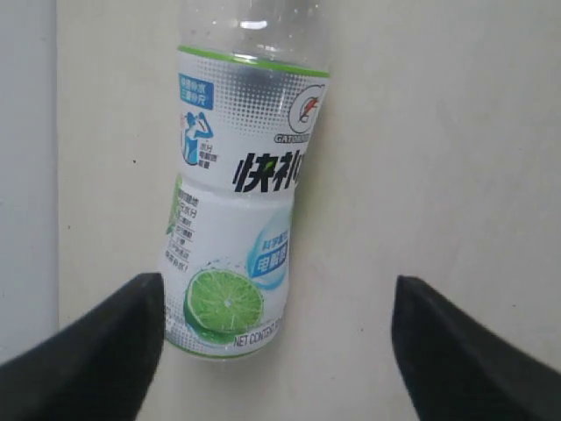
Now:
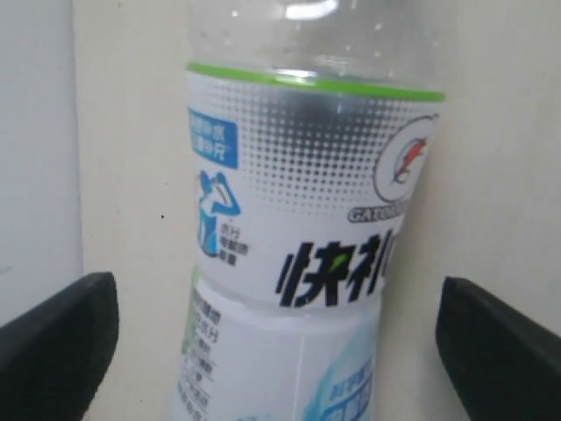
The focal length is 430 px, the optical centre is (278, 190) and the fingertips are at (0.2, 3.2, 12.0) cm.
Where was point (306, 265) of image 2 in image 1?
[250, 167]
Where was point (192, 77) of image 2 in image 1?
[185, 55]
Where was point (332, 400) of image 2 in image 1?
[263, 250]
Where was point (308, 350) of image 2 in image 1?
[250, 218]
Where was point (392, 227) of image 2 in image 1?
[299, 149]
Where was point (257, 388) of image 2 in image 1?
[220, 242]
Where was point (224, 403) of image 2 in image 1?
[199, 253]
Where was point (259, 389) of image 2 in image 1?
[221, 242]
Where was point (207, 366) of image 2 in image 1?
[188, 233]
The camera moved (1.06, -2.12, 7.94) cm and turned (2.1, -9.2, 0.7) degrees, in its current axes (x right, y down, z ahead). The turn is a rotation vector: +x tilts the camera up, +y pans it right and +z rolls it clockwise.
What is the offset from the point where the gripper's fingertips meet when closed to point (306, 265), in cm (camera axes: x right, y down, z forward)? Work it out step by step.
In image 1: (250, 167)
Lens distortion: small
Without the rotation = (250, 167) rotated by (-2.1, 9.2, -0.7) degrees = (319, 183)
Parallax in y = 183 - 265 = -82 px
Pixels from centre = 183 - 190 = -7 px
Depth = (focal length * move down - pixels from centre * move ahead) / parallax = (430 * (-2.12) - (-7) * 7.94) / (-82) = (-911.6 - (-55.58)) / (-82) = -856.02 / (-82) = 10.4 cm
Right of the camera = (x - centre x) * depth / focal length = (306 - 278) * 10.4 / 430 = 0.7 cm
Down from the camera = (y - centre y) * depth / focal length = (265 - 190) * 10.4 / 430 = 1.8 cm
Offset = (right, down, depth) - fingertips = (0.7, 1.8, 10.4) - (0.2, 3.2, 12.0) = (0.5, -1.4, -1.6) cm
Would the fingertips close on that exact spot? no
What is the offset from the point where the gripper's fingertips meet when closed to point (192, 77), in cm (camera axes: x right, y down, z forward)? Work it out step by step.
In image 1: (185, 55)
Lens distortion: small
Without the rotation = (185, 55) rotated by (-2.1, 9.2, -0.7) degrees = (255, 76)
Parallax in x = 255 - 192 = 63 px
Pixels from centre = 255 - 278 = -23 px
Depth = (focal length * move right - pixels from centre * move ahead) / parallax = (430 * 1.06 - (-23) * 7.94) / 63 = (455.8 - (-182.62)) / 63 = 638.42 / 63 = 10.1 cm
Right of the camera = (x - centre x) * depth / focal length = (192 - 278) * 10.1 / 430 = -2.0 cm
Down from the camera = (y - centre y) * depth / focal length = (77 - 190) * 10.1 / 430 = -2.7 cm
Offset = (right, down, depth) - fingertips = (-2.0, -2.7, 10.1) - (0.2, 3.2, 12.0) = (-2.2, -5.9, -1.9) cm
Would the fingertips close on that exact spot? no
